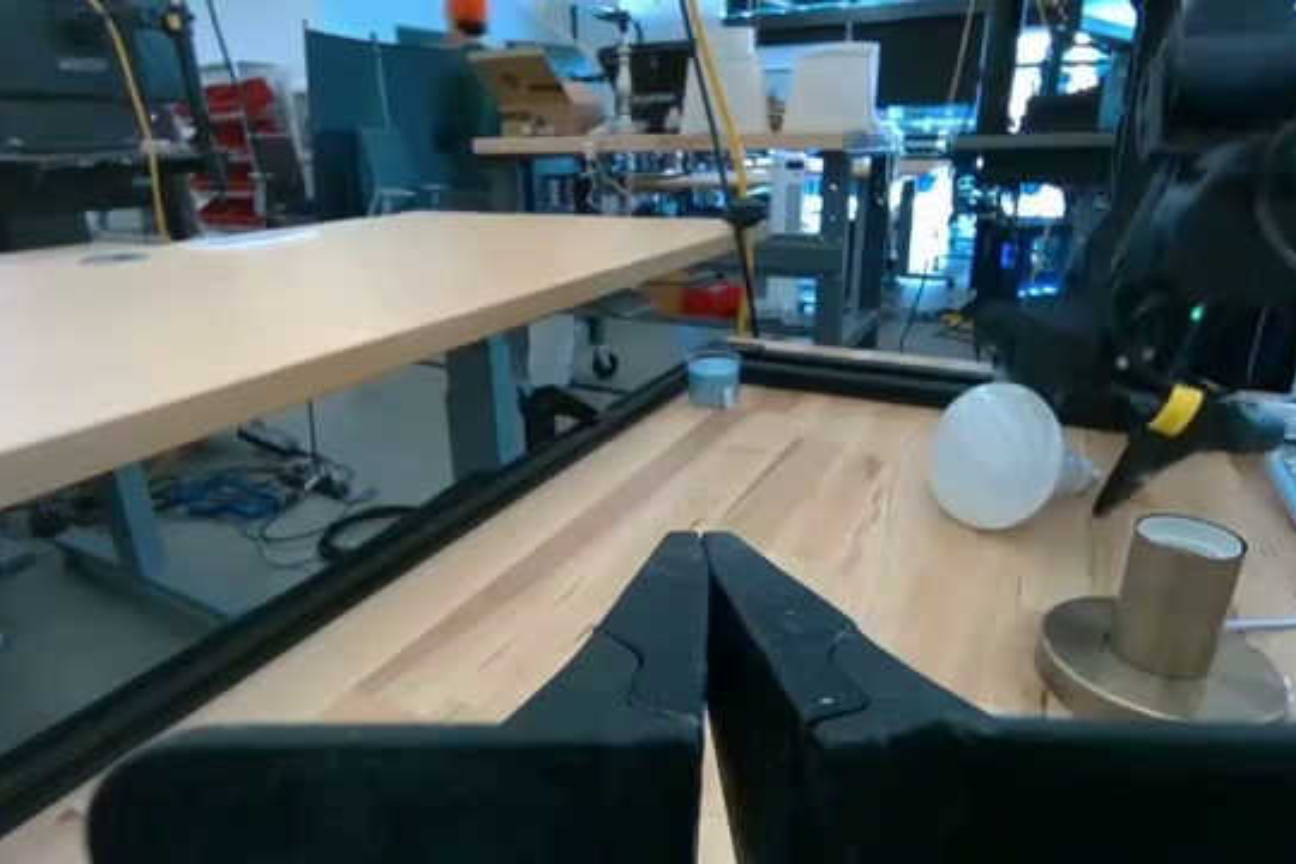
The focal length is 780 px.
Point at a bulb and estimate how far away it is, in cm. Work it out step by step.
Position in the image: (997, 464)
Edge pixels: (998, 385), (998, 529)
Size in pixels = 529 − 385 = 144 px
Real size ≈ 9.1 cm
Depth = focal length × real size / size in pixels = 780 × 9.1 / 144 = 49.3 cm
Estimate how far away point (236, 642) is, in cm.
38.3
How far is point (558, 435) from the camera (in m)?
0.66
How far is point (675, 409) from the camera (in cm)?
72.7
